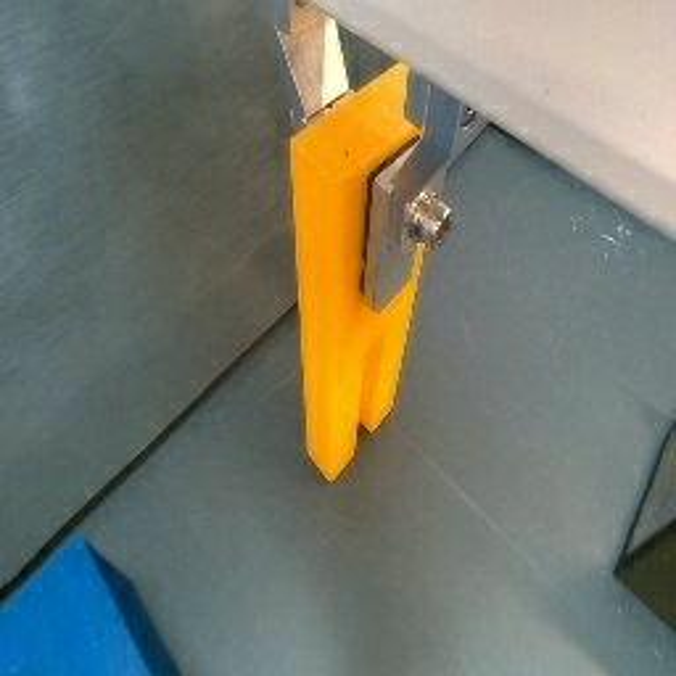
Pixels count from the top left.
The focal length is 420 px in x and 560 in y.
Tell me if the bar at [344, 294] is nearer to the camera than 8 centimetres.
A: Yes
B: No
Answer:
B: No
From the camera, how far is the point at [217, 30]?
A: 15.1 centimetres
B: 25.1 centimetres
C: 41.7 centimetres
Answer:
B: 25.1 centimetres
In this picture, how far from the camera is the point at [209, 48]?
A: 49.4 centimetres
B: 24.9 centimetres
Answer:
B: 24.9 centimetres
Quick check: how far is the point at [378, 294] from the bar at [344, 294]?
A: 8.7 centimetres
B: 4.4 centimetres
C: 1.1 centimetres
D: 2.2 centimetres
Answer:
C: 1.1 centimetres
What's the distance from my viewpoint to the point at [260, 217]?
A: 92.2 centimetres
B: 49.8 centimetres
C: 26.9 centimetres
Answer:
C: 26.9 centimetres
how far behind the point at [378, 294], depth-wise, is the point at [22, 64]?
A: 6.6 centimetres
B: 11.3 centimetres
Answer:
A: 6.6 centimetres
